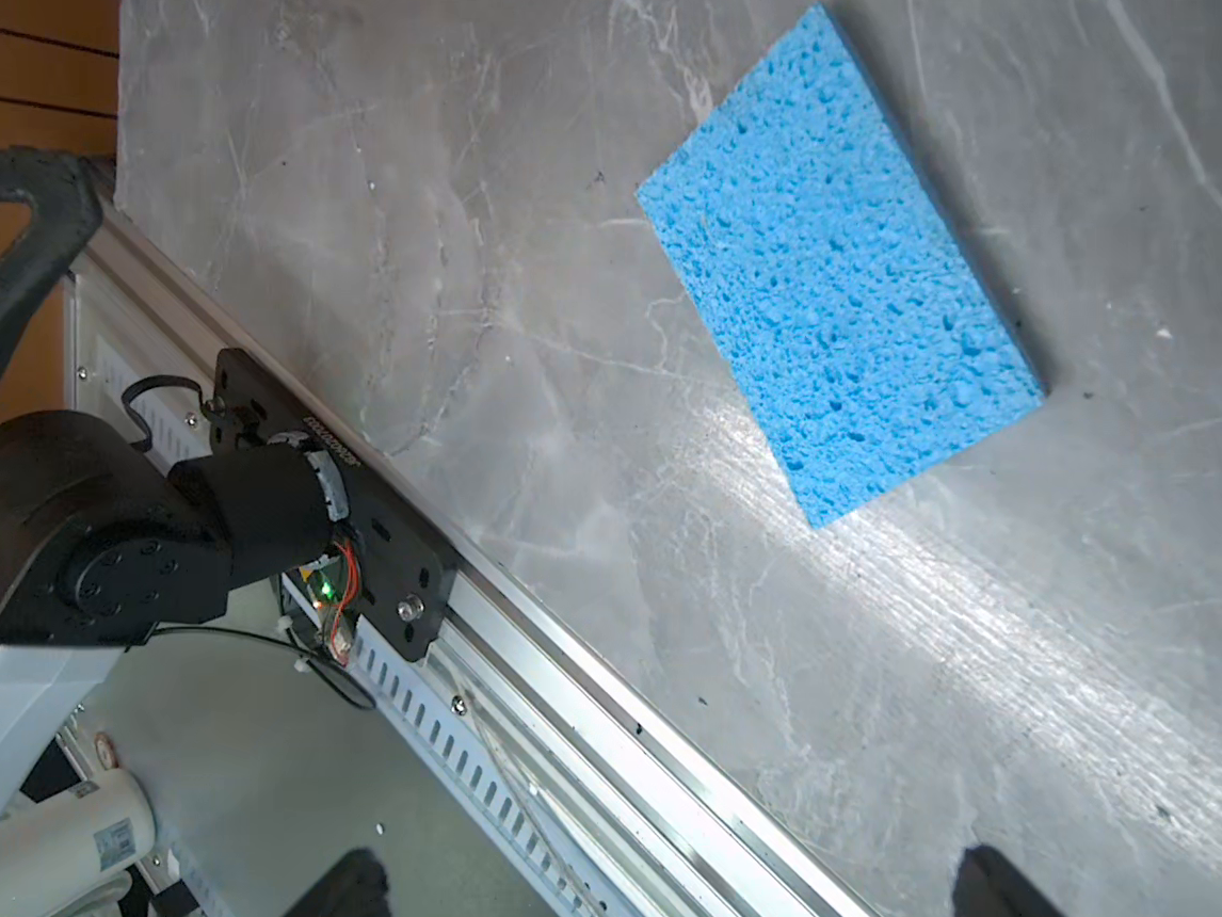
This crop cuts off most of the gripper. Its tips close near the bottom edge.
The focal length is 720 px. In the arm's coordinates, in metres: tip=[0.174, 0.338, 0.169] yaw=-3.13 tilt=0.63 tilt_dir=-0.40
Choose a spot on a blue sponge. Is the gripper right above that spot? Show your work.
Blue sponge: at (881, 369)
Where the gripper would land: (942, 547)
Gap right in the picture ≈ -0.018 m
Gap up in the picture ≈ 0.051 m
Picture right, in the arm's axes = (cos(yaw), sin(yaw)) = (cos(-3.13), sin(-3.13)) = (-1.000, -0.012)
Picture up, in the arm's axes = (-sin(yaw), cos(yaw)) = (0.012, -1.000)
Move = gap right × picture right + gap up × picture up = -0.018 × (-1.000, -0.012) + 0.051 × (0.012, -1.000) = (0.019, -0.051) m
Target = tip + move = (0.174, 0.338) + (0.019, -0.051) = (0.193, 0.287) m
Length of the move = √(0.019² + (-0.051)²) = 0.054 m
Lined up (within 0.02 m)? 0.054 ≥ 0.02, so no
